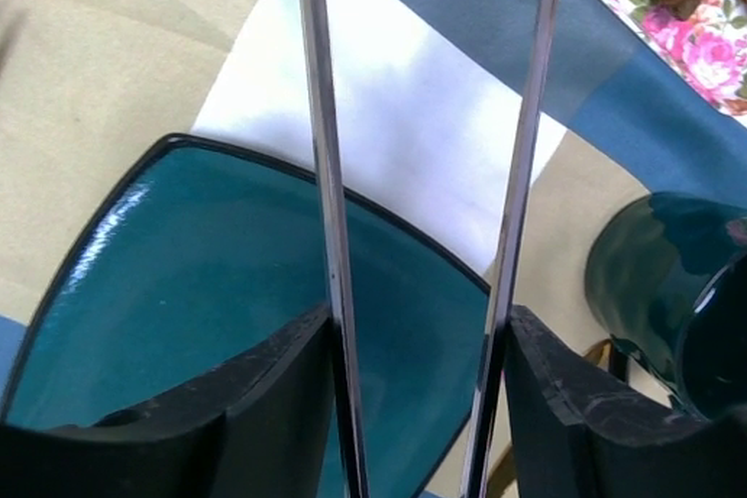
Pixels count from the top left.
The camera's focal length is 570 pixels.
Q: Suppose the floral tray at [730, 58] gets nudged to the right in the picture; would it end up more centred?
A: No
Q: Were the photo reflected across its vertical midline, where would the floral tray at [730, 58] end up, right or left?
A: Left
